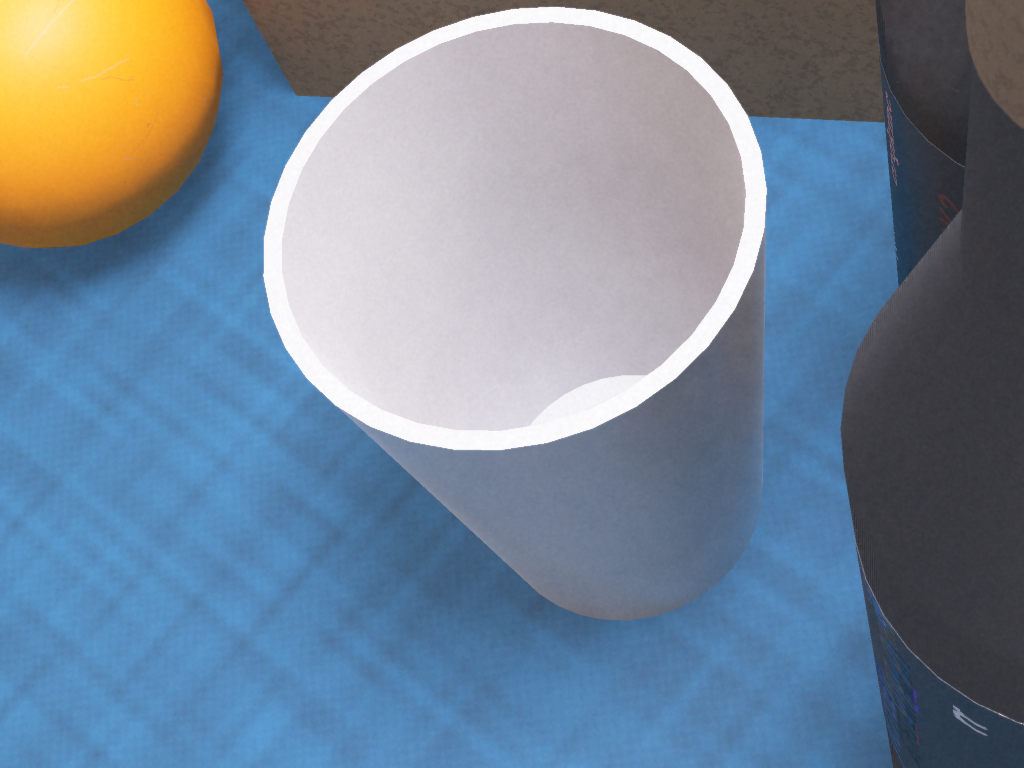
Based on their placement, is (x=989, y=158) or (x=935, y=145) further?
(x=935, y=145)

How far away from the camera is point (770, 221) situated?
0.391 m

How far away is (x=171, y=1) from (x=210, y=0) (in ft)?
0.226

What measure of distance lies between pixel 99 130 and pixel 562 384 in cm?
10.9

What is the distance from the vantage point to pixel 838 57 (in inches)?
14.89

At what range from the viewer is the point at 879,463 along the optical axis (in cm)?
20.2

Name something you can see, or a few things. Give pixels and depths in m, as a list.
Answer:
- cup (543, 295): 0.353 m

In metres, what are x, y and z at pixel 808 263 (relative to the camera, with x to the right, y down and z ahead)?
(0.062, -0.025, 0.385)

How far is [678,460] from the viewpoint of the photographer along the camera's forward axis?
0.287 meters

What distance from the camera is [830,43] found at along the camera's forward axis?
1.229 feet

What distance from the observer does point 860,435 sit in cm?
20.8

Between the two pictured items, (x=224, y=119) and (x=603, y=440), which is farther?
(x=224, y=119)

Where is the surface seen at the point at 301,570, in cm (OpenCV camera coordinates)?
(-4.4, 3.9, 37.9)

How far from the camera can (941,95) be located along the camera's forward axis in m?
0.250

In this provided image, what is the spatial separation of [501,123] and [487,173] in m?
0.012

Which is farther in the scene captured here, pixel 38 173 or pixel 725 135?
pixel 38 173

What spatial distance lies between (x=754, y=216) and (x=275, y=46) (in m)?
0.183

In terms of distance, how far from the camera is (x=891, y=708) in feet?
0.890
